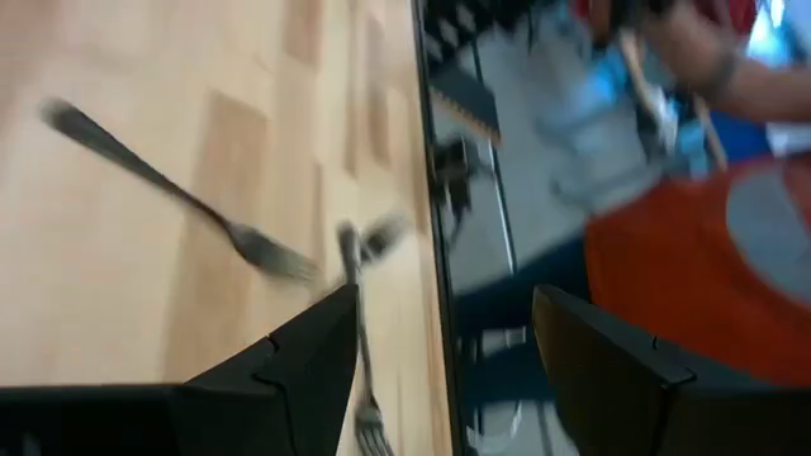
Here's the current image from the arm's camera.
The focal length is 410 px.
### Is the silver fork at (x=359, y=251) right of the gripper or left of it?
Left.

### Operator check: the dark fork at (x=262, y=252) left or right of TCP?
Left.

### how far forward must the claw go to be level with the dark fork at (x=262, y=252)
Approximately 165 millimetres.

